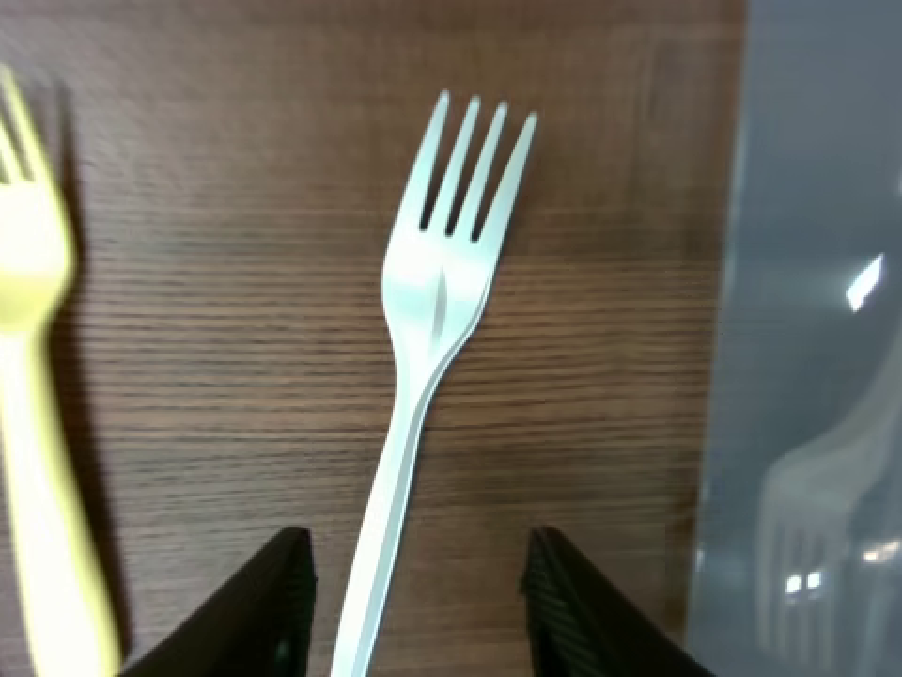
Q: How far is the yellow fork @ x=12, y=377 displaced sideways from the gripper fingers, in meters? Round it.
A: left: 0.10 meters
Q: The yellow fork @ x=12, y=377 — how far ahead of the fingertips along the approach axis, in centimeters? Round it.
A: 5 centimeters
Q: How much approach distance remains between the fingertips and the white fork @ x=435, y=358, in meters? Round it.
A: 0.07 meters
